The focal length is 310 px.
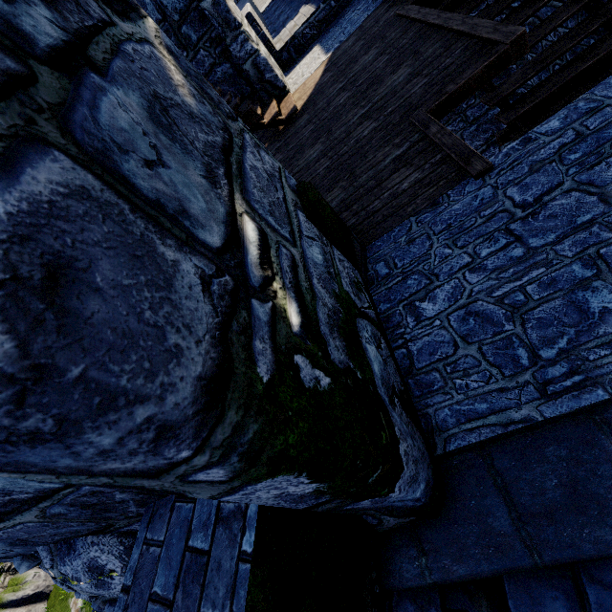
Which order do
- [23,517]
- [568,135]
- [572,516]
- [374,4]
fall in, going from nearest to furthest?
[572,516] → [23,517] → [568,135] → [374,4]

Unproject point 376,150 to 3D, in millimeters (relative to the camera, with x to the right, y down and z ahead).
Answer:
(857, -1895, 3732)

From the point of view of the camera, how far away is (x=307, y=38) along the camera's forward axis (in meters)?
8.02

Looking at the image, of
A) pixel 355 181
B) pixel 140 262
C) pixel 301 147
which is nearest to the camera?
pixel 140 262

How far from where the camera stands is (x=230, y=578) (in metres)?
1.20

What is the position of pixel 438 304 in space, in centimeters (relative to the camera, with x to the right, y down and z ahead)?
(98, -1, 226)

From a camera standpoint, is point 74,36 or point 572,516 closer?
point 74,36

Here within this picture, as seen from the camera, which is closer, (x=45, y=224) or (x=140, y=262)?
(x=45, y=224)

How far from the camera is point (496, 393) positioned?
1753 mm

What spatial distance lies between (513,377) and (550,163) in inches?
65.0

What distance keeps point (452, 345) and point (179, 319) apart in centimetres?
184

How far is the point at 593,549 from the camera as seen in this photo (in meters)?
1.29

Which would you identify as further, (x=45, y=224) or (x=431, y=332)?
(x=431, y=332)

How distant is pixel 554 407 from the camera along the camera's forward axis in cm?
156

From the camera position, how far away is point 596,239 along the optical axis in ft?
5.94

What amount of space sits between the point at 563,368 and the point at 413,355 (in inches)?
32.4

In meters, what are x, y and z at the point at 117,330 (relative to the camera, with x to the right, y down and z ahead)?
(-0.38, 0.05, 0.61)

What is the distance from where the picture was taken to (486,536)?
4.98 feet

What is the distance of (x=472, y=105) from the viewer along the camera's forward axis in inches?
311

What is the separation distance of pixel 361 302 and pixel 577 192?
1568mm

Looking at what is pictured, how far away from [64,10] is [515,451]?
2684mm

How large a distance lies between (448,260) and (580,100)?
1557mm

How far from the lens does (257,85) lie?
22.2ft
